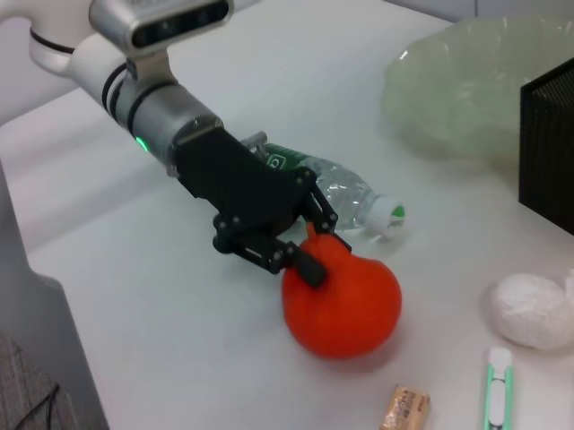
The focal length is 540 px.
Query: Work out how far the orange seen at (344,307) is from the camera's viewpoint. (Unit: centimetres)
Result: 32.8 centimetres
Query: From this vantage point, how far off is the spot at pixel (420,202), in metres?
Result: 0.496 metres
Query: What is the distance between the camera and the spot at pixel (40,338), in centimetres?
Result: 108.8 centimetres
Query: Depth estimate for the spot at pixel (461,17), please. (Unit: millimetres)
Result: 718 millimetres
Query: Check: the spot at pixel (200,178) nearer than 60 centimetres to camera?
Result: yes
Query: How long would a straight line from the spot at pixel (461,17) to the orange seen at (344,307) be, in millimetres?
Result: 537 millimetres
